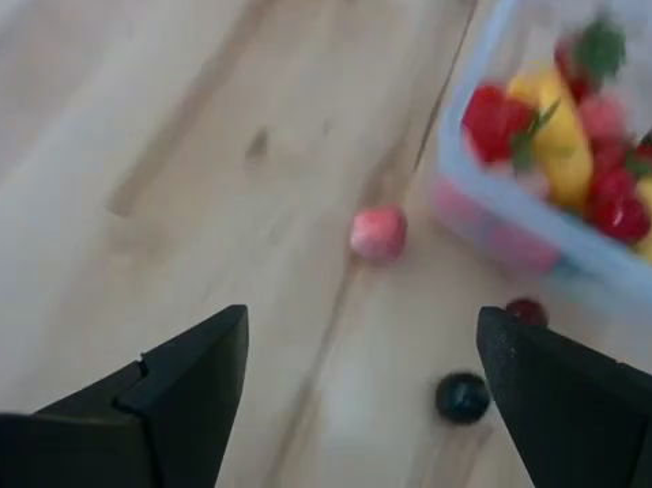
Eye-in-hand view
Input: Should the end effector go left or right so it's aligned with the pink berry @ (x=377, y=233)?
Output: Right
Input: How far forward, along the gripper's axis, is the pink berry @ (x=377, y=233) from the tips of the jaws?
Output: 10.1 centimeters
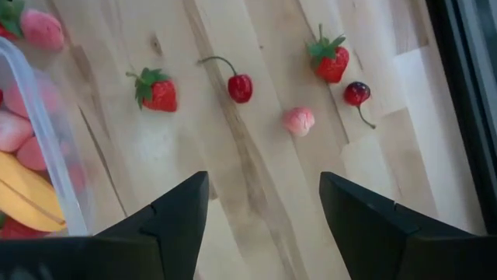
Input: Should the end effector go left or right so it's aligned with the stem @ (x=226, y=61)?
Output: Left
Input: How far forward, along the gripper's axis, is the stem @ (x=226, y=61) from the tips of the jaws?
Output: 15.1 centimeters
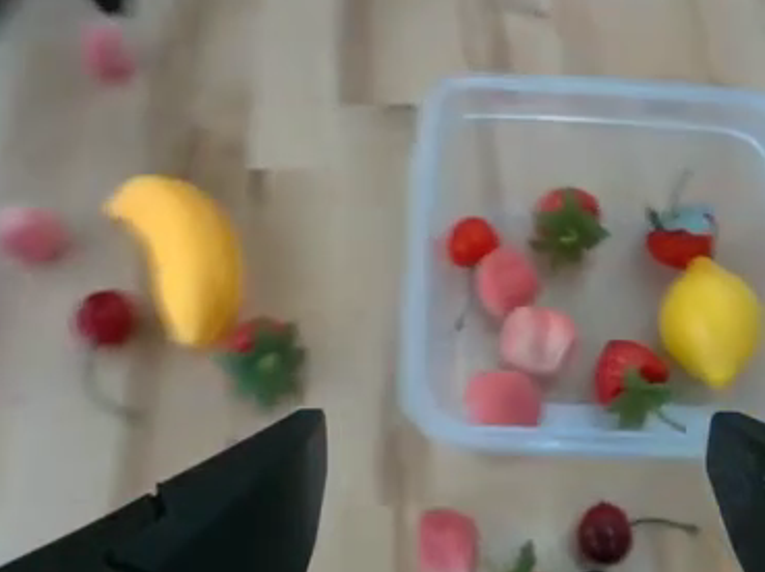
Input: Should the end effector go left or right so it's aligned with the yellow lemon @ (x=714, y=320)?
Output: Right
Input: How far forward, along the gripper's axis, is the yellow lemon @ (x=714, y=320) from the tips of the jaws?
Output: 16.7 centimeters
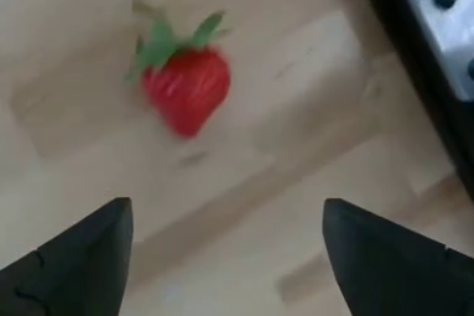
Input: Should the end effector go left or right so it's aligned with the lone strawberry @ (x=185, y=83)?
Output: Left
Input: How far forward, along the gripper's axis, is the lone strawberry @ (x=185, y=83) from the tips of the jaws?
Output: 4.3 centimeters
